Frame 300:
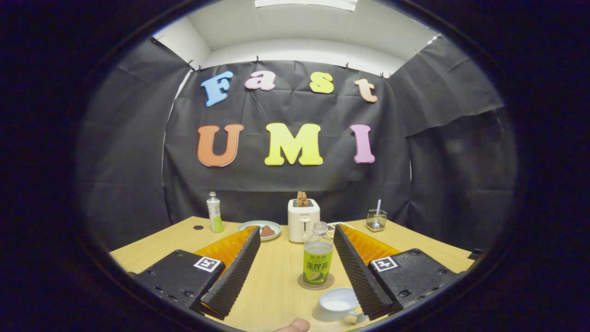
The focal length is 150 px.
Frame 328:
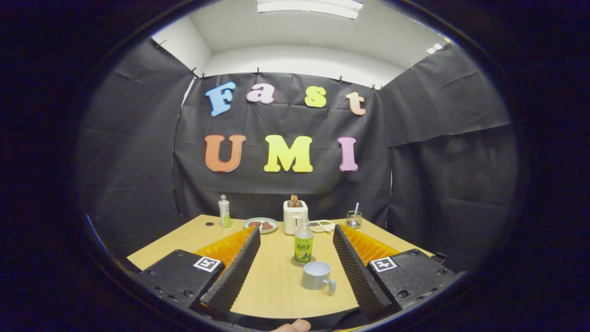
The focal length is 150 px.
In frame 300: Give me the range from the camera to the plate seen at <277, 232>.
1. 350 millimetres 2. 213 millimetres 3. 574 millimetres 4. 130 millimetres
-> 3. 574 millimetres
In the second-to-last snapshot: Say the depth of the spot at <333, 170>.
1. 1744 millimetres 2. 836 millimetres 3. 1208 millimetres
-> 2. 836 millimetres
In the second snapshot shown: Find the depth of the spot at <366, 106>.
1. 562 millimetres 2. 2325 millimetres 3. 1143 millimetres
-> 3. 1143 millimetres
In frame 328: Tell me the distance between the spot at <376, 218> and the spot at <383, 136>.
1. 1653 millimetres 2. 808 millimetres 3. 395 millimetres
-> 2. 808 millimetres
